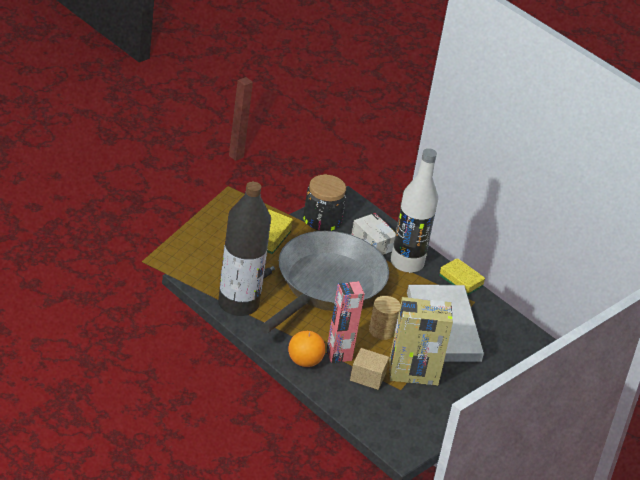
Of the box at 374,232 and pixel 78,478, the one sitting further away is pixel 78,478.
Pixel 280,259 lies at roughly 376 centimeters from the camera.
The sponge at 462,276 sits 383 centimeters from the camera.
